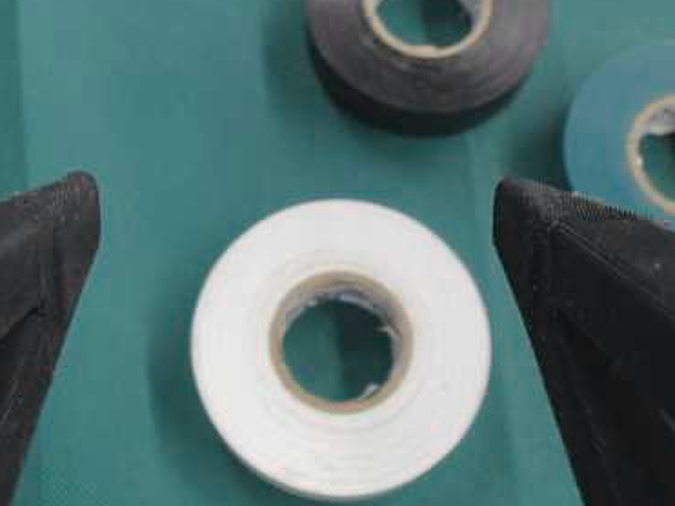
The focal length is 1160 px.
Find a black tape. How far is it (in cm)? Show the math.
Location: (401, 90)
Endpoints: (310, 24), (548, 5)
Apparent span = √((548 − 310)² + (24 − 5)²) = 239 px
Real span ≈ 6.8 cm
Distance = focal length × real span / apparent span = 1160 × 6.8 / 239 = 33.0 cm
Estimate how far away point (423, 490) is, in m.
0.300
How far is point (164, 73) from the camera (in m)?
0.344
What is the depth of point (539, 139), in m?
0.337
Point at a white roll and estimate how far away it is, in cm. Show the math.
Location: (364, 253)
Endpoints: (274, 215), (407, 482)
Apparent span = √((407 − 274)² + (482 − 215)²) = 298 px
Real span ≈ 7.6 cm
Distance = focal length × real span / apparent span = 1160 × 7.6 / 298 = 29.6 cm
